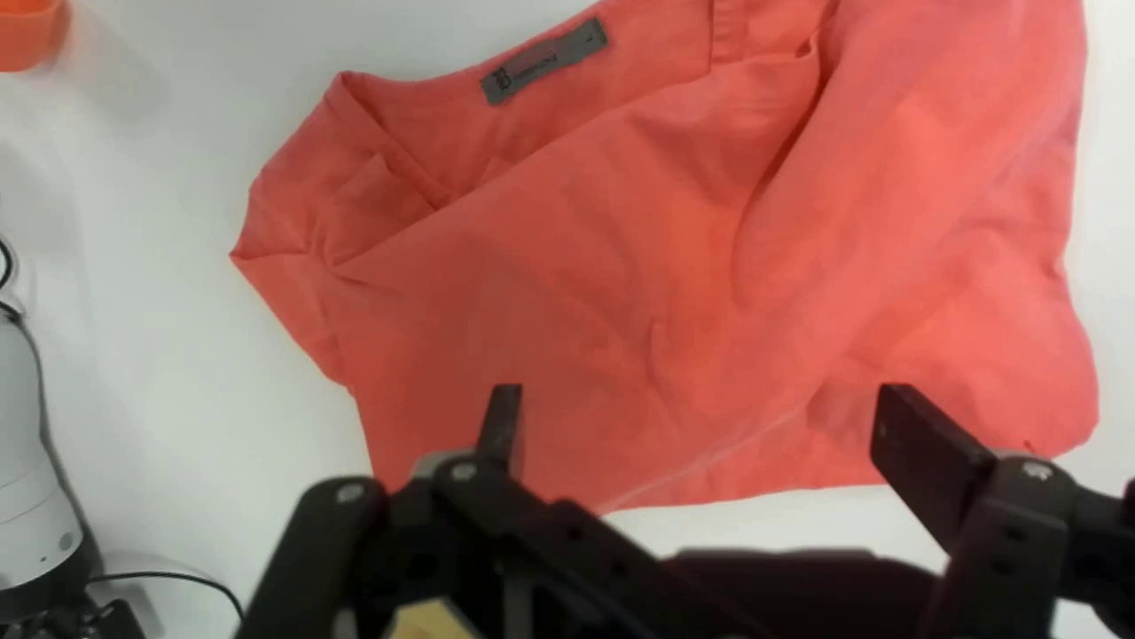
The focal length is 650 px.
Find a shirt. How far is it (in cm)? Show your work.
Position in the image: (602, 294)
Endpoints: (238, 268), (1067, 242)
Size in pixels = sqrt((1067 - 238)**2 + (268 - 242)**2) = 829 px
Real size ~ 41.1 cm
Depth = focal length * real size / size in pixels = 650 * 41.1 / 829 = 32.2 cm
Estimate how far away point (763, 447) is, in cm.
35.1
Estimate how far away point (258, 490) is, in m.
0.465
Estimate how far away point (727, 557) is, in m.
0.096
